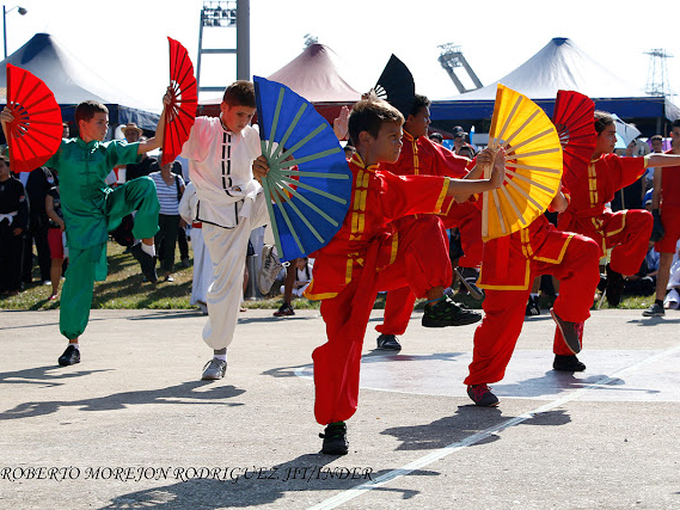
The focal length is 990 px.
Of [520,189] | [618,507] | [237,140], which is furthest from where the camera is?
[237,140]

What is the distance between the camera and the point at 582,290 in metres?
6.30

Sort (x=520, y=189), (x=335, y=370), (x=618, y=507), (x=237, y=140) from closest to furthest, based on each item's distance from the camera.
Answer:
(x=618, y=507) → (x=335, y=370) → (x=520, y=189) → (x=237, y=140)

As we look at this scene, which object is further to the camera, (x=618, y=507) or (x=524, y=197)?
(x=524, y=197)

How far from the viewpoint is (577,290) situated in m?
6.30

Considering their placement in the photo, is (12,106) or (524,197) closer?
(524,197)

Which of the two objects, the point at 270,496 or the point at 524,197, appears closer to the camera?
the point at 270,496

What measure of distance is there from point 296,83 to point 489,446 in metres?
15.2

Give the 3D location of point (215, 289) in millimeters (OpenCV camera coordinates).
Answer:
(-894, 249, 7148)

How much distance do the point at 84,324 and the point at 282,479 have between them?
14.0 feet

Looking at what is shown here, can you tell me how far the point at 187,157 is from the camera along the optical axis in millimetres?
7103

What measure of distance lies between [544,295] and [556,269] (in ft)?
22.0

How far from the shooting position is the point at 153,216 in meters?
7.83

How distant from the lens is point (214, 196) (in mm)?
7042

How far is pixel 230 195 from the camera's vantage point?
277 inches

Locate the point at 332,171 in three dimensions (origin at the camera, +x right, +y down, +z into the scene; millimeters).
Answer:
(-34, -396, 4700)

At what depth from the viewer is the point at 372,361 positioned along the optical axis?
7.74m

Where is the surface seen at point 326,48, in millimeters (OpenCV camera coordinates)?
(-267, -4201, 20175)

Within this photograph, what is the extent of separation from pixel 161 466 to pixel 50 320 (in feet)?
27.1

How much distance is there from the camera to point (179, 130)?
22.6 ft

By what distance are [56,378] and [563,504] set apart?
179 inches

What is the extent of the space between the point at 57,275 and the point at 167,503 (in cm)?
1081

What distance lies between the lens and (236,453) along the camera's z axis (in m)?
4.52
